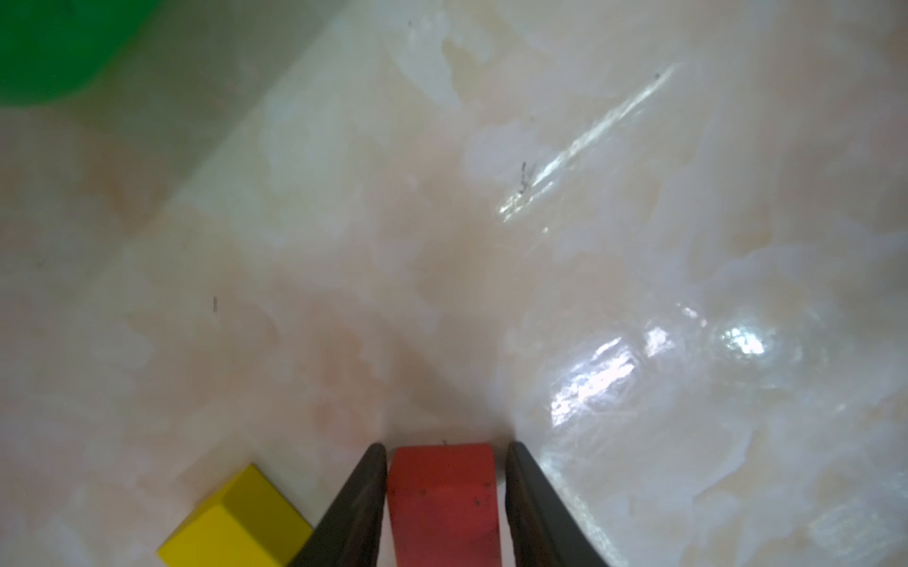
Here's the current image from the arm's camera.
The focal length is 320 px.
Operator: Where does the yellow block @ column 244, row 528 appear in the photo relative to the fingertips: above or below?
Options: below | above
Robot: below
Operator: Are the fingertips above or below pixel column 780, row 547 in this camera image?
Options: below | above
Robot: above
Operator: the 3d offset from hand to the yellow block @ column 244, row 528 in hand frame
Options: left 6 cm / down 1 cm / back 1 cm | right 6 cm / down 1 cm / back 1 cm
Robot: left 6 cm / down 1 cm / back 1 cm
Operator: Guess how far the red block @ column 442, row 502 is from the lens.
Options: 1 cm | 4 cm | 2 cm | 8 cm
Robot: 8 cm
